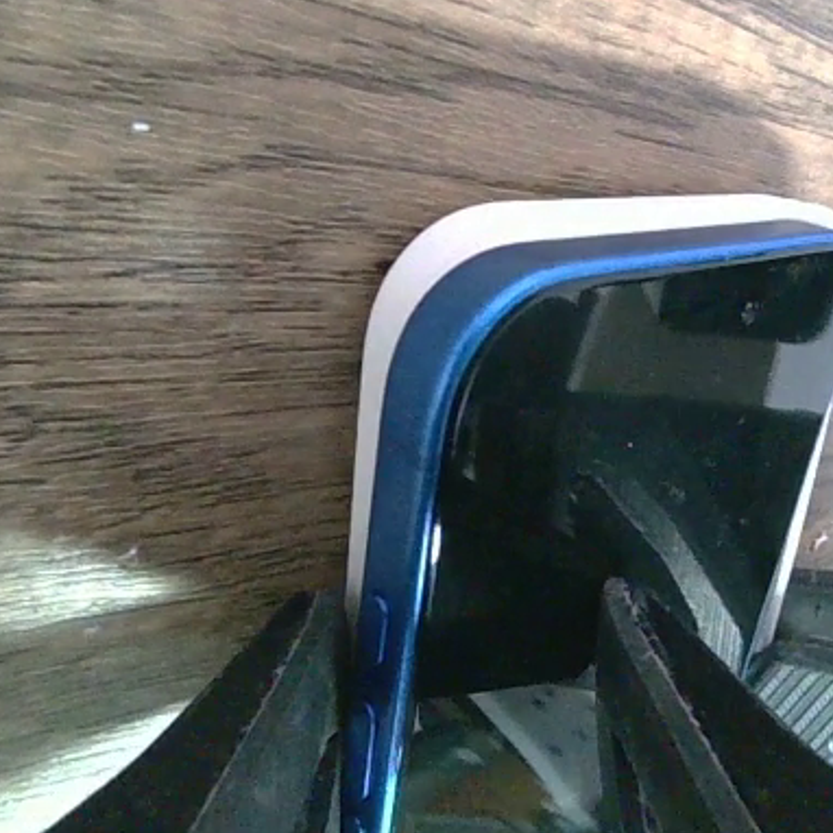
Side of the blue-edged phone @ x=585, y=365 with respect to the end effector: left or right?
right
